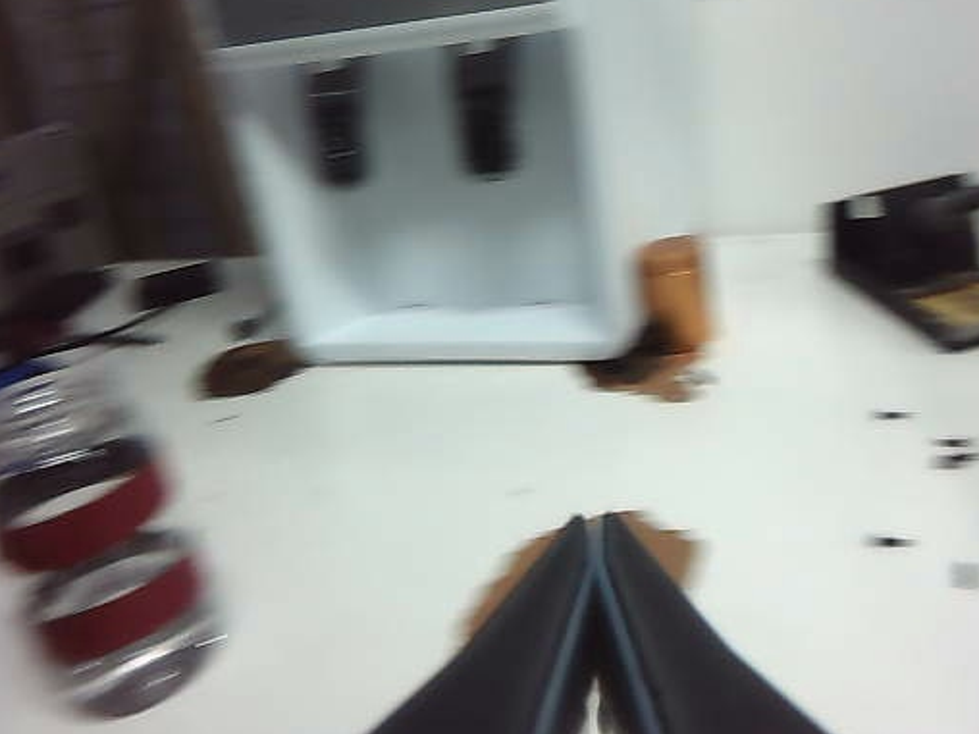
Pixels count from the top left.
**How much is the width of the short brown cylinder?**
Approximately 3.8 centimetres.

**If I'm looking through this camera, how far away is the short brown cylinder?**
The short brown cylinder sits about 54.6 centimetres away.

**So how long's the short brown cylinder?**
That's around 7.5 centimetres.

